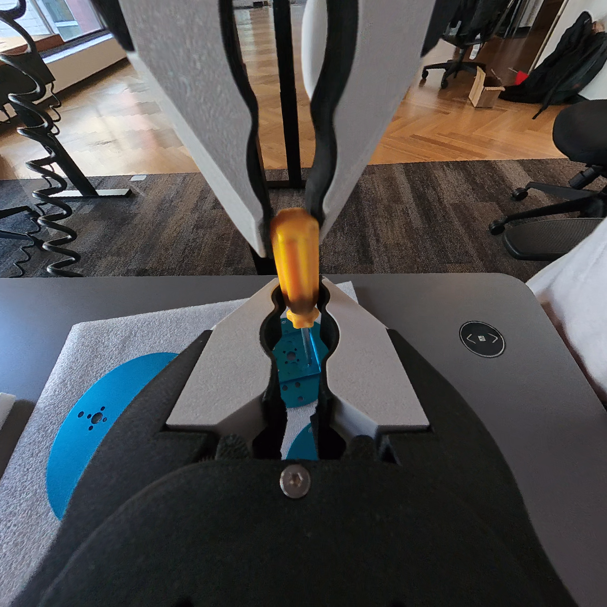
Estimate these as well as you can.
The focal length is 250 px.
Q: Depth of the spot at (328, 117) from the viewer? Don't use digits.
A: sixty-seven millimetres
Q: Tell me the distance between the camera and the spot at (36, 425). Don't use digits.
A: one hundred ninety-seven millimetres
Q: Report the depth value at the spot at (213, 432). Don't use digits.
A: sixty-three millimetres
Q: In the actual world, the spot at (328, 117) is how far from the spot at (208, 281)? Don't use digits.
A: two hundred forty millimetres
Q: Which of the spot at (342, 64) or the spot at (208, 281) is the shorter distance from the camera?
A: the spot at (342, 64)
Q: the depth at the spot at (125, 91)? Don't use digits.
A: three thousand two hundred seventy-three millimetres
Q: i need the depth for the spot at (359, 162)
Don't use digits.
A: seventy-eight millimetres
Q: Let me check the distance from the spot at (213, 432) to the spot at (125, 91). Don't use digits.
A: four thousand seven hundred ninety-nine millimetres
